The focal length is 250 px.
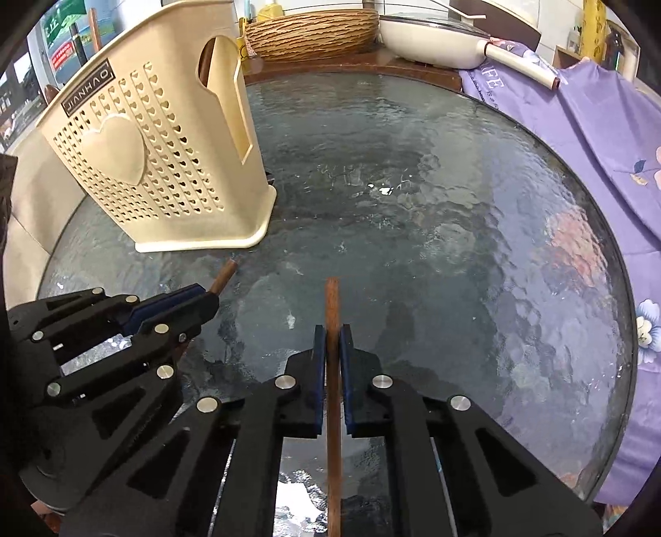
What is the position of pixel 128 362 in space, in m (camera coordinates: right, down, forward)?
(-0.074, 0.035, 0.067)

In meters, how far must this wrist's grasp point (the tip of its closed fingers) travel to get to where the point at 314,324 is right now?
0.01

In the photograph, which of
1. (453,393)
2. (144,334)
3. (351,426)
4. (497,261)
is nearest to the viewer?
(351,426)

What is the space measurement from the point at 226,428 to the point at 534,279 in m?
0.19

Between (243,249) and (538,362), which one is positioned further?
(243,249)

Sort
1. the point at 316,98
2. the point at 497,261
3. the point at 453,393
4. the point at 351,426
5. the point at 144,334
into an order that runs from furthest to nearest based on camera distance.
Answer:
1. the point at 316,98
2. the point at 497,261
3. the point at 453,393
4. the point at 144,334
5. the point at 351,426

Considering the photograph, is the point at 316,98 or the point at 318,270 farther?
the point at 316,98

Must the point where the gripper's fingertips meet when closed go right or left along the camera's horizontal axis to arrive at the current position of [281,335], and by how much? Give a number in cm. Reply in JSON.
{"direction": "left", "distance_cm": 2.8}

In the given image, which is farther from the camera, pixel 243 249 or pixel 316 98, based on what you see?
pixel 316 98

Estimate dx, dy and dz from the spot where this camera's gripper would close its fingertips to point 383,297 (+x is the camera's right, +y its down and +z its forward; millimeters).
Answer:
(29, -19, 12)

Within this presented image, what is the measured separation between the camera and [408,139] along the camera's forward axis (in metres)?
0.23

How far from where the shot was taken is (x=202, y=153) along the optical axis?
10.4 cm

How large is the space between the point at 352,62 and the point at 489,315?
59.3 cm

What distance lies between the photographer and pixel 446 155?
21.3cm

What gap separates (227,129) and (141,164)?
0.05 meters

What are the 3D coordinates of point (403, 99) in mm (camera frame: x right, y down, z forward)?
(106, -241, 299)

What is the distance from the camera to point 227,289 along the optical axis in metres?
0.15

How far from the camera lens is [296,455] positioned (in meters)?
0.10

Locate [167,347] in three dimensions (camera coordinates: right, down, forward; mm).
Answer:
(-68, 34, 86)

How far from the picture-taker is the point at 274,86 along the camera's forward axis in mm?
384

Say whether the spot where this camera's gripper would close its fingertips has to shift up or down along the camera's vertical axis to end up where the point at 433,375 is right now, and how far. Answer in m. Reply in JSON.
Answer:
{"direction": "down", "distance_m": 0.019}

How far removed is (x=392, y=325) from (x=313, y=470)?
0.09m

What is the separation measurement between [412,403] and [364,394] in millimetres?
16

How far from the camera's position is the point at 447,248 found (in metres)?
0.15

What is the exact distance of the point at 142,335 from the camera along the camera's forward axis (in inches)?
3.33

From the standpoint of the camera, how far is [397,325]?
0.13 metres

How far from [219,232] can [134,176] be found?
72 mm
